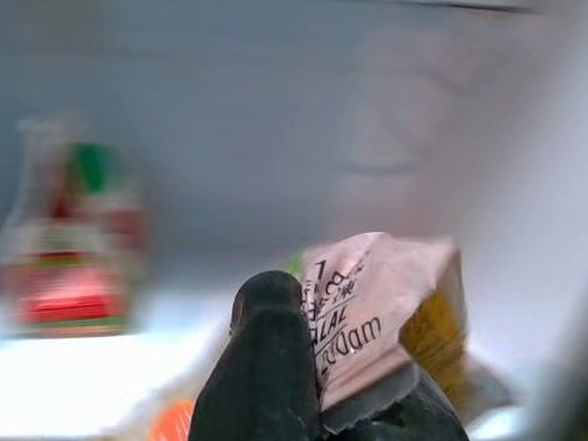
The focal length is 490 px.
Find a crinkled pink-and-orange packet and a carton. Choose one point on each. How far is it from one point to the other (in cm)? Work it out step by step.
Crinkled pink-and-orange packet: at (379, 311), depth ~ 6.8 cm
Carton: at (66, 247), depth ~ 26.5 cm
Offset in the image plane ~ 12.6 cm
Depth offset = 26.5 - 6.8 = 19.7 cm
Straight-line distance = sqrt(offset in the image plane**2 + depth offset**2) = sqrt(12.6**2 + 19.7**2) = 23.4 cm
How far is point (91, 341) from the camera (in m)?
0.28
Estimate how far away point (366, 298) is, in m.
0.07
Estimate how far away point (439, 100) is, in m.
0.32
